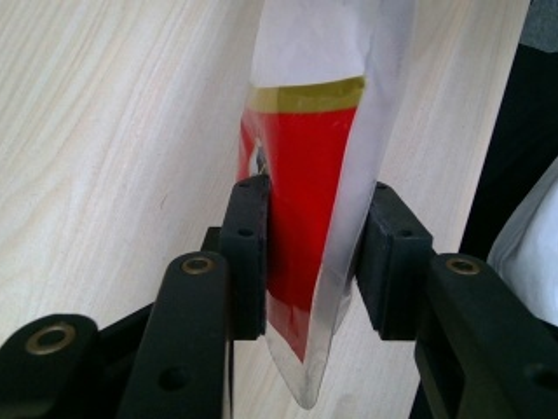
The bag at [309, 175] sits 4 in from the camera.
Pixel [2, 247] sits 9 in from the camera.
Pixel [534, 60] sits 14 in from the camera.
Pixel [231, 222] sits 3 in from the camera.
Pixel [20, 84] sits 9 in from the camera.
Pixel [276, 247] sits 4 in from the camera.
